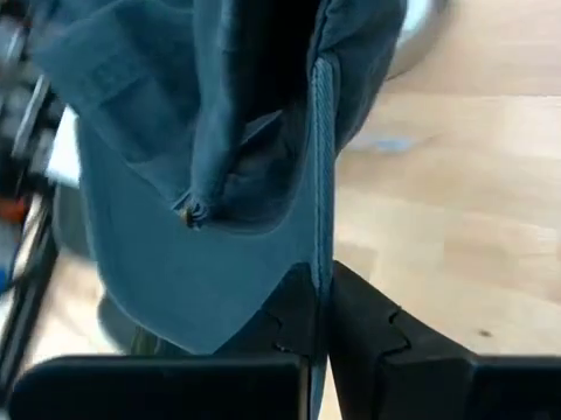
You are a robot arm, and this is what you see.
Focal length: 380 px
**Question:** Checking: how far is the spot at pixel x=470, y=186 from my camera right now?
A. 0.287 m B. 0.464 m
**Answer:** A

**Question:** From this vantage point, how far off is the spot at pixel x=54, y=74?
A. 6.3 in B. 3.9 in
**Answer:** A

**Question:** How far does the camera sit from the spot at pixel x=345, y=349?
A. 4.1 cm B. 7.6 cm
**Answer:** B

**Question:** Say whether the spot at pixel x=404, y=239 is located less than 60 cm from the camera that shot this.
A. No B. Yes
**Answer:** B

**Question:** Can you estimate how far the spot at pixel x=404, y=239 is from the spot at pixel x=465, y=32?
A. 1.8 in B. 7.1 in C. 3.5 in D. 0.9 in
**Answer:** B

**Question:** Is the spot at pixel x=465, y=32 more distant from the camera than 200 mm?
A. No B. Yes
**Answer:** B

